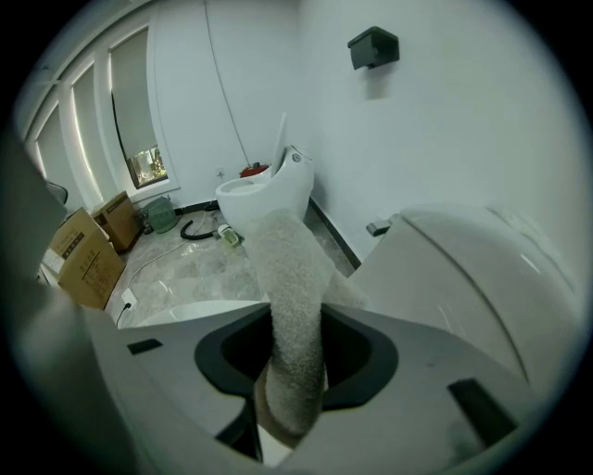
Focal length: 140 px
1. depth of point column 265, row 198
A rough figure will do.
roughly 0.77 m
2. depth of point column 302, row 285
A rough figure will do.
roughly 0.09 m
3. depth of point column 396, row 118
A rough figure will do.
roughly 0.34 m
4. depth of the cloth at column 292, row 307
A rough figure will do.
roughly 0.08 m
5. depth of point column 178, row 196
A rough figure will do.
roughly 1.37 m
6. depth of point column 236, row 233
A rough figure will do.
roughly 1.02 m
